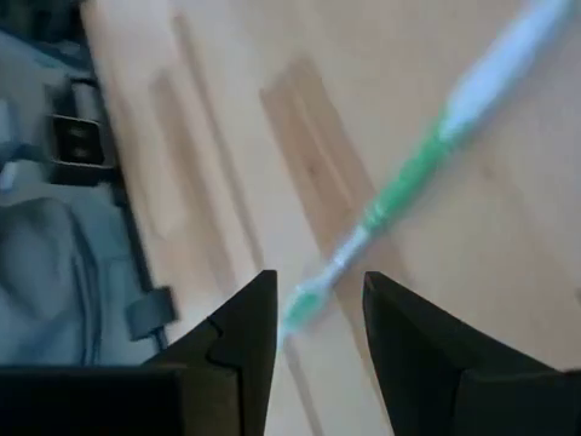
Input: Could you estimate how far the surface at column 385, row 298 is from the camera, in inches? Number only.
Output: 3.4
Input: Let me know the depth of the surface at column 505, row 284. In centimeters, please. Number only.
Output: 14.6
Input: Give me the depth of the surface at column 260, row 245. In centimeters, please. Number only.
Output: 22.0
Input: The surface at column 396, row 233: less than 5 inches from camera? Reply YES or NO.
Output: NO
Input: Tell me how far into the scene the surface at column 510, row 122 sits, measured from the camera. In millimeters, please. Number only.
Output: 145
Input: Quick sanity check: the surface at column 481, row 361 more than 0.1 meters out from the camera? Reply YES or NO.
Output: NO
